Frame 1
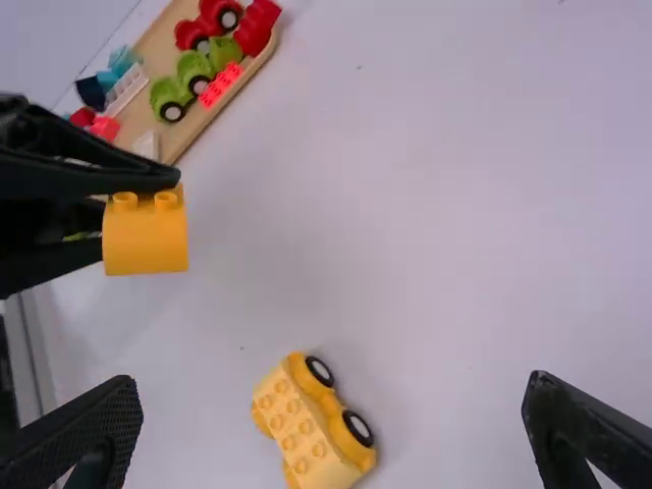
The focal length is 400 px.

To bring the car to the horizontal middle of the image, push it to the right.
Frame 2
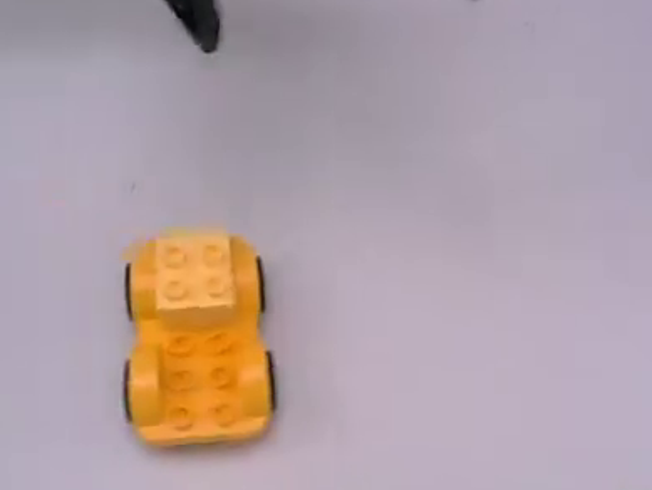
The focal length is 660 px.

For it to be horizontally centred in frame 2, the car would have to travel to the right.
